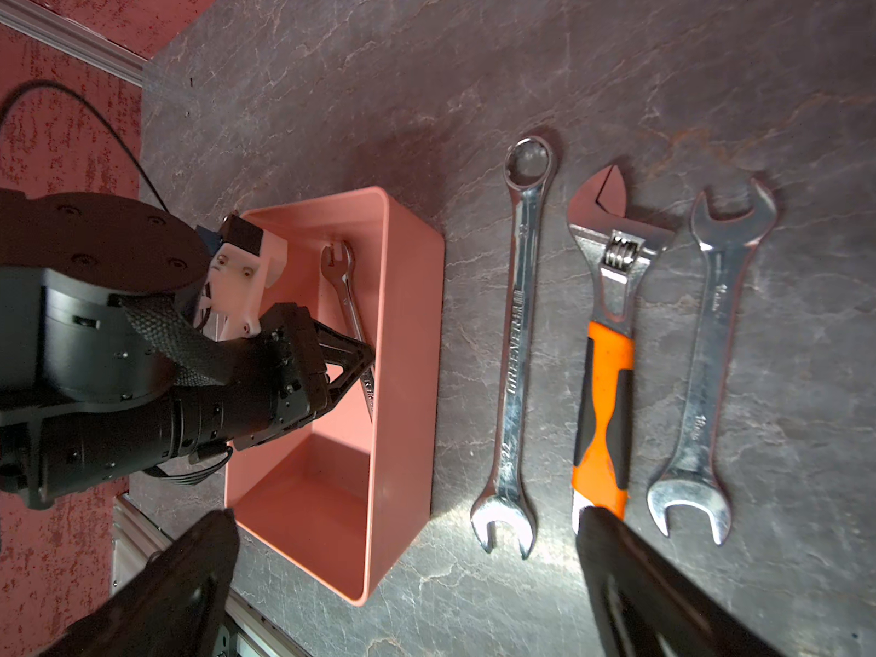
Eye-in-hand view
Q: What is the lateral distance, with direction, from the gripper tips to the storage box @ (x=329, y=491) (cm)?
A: It's 6.8 cm left.
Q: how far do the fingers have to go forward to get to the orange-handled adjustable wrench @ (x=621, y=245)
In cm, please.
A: Approx. 14.4 cm.
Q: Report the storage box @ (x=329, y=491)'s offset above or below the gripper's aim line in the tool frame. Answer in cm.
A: You'd move 19.3 cm down.
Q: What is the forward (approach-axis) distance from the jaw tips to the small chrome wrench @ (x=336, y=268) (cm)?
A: Approx. 26.7 cm.
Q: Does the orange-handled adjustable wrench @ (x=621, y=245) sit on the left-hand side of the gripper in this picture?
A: No
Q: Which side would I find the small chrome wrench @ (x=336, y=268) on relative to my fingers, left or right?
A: Going by the photo, left.
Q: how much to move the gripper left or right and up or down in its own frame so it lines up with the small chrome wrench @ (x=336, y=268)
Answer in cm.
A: It's 6.3 cm left and 2.4 cm down.
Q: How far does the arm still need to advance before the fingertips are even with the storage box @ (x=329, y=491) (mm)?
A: Estimated 176 mm.
